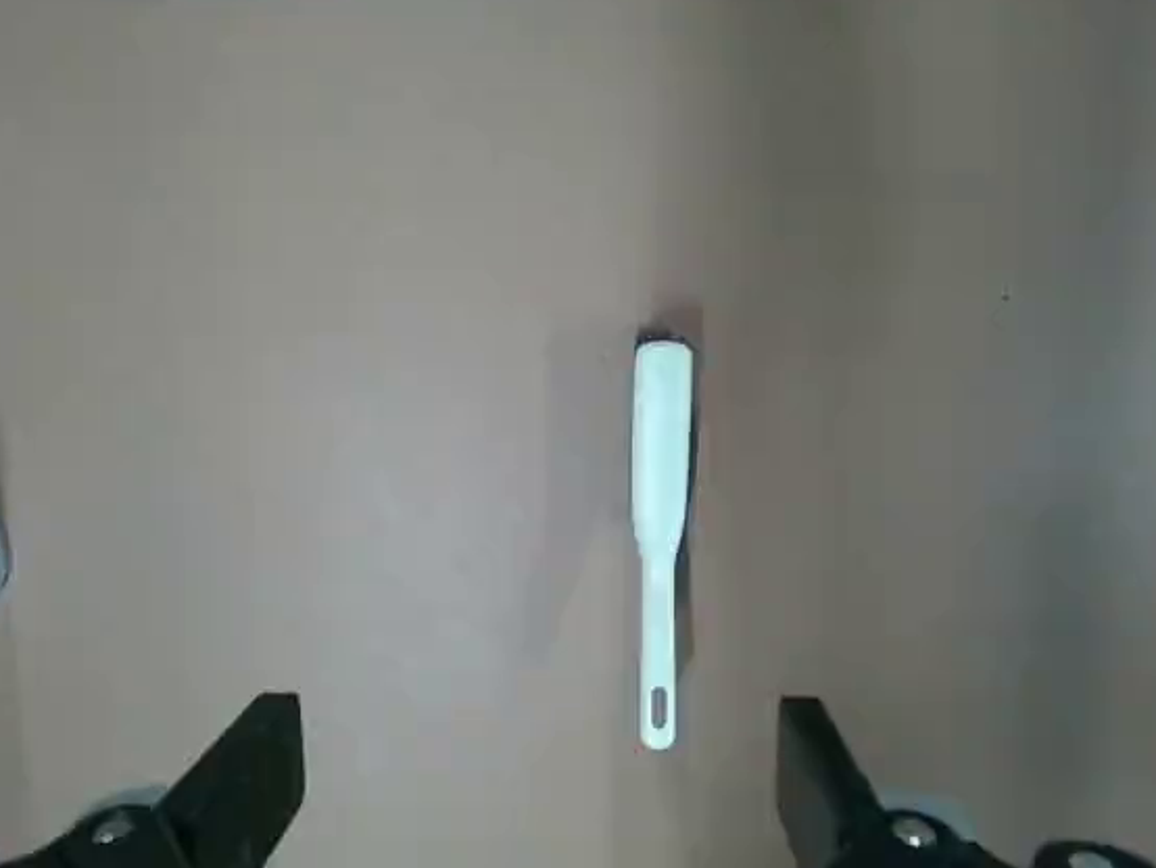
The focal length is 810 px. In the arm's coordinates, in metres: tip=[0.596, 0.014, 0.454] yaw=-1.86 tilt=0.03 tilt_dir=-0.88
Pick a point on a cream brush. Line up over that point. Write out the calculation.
Cream brush: at (662, 478)
Going straight down, the gripper lands at: (577, 453)
Error right in the image ≈ 0.058 m
Error up in the image ≈ -0.011 m
Image right, in the arm's axes = (cos(yaw), sin(yaw)) = (cos(-1.86), sin(-1.86)) = (-0.285, -0.958)
Image up, in the arm's axes = (-sin(yaw), cos(yaw)) = (0.958, -0.285)
Move = error right · image right + error up · image up = 0.058 · (-0.285, -0.958) + (-0.011) · (0.958, -0.285) = (-0.027, -0.052) m
Goal = tip + move = (0.596, 0.014) + (-0.027, -0.052) = (0.569, -0.038) m
Length of the move = √((-0.027)² + (-0.052)²) = 0.059 m
Lined up already (within 0.02 m)? 0.059 ≥ 0.02, so no
